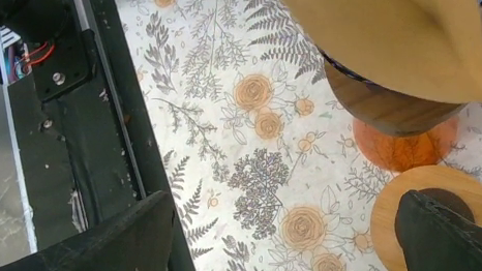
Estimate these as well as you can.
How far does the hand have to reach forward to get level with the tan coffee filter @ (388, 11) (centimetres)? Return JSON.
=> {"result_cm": 8.2}
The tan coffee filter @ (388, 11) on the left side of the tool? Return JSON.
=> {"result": false}
